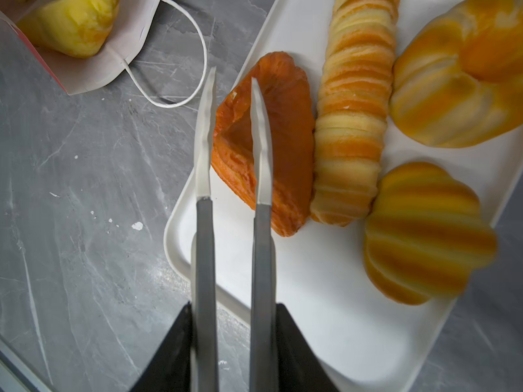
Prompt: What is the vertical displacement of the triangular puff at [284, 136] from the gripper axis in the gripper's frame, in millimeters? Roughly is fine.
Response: 46 millimeters up

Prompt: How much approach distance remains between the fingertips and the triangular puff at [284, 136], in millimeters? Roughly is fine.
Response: 104 millimeters

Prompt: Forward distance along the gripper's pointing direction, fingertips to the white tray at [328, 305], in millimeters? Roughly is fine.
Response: 59 millimeters

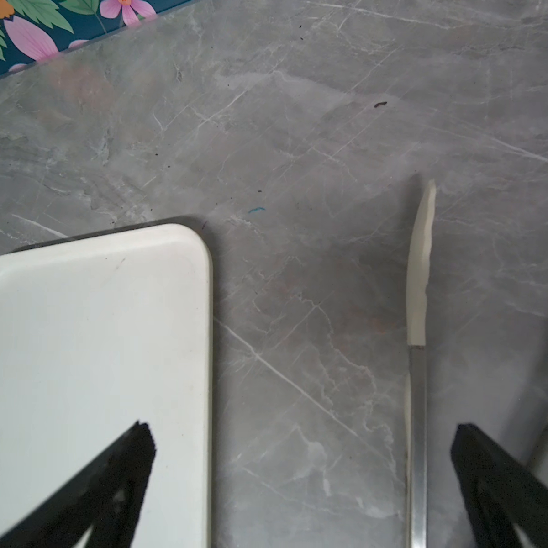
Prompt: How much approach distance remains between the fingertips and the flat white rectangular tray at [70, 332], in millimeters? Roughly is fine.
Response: 126 millimeters

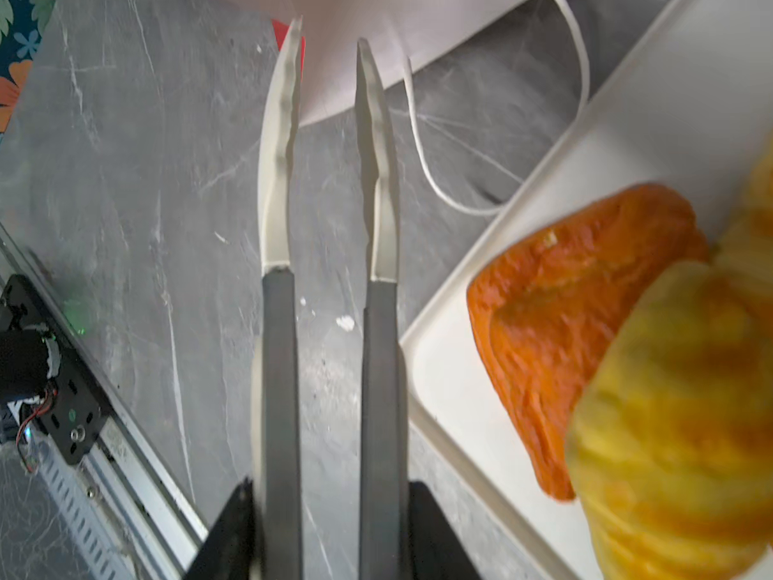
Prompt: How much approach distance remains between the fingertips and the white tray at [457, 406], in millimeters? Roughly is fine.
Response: 127 millimeters

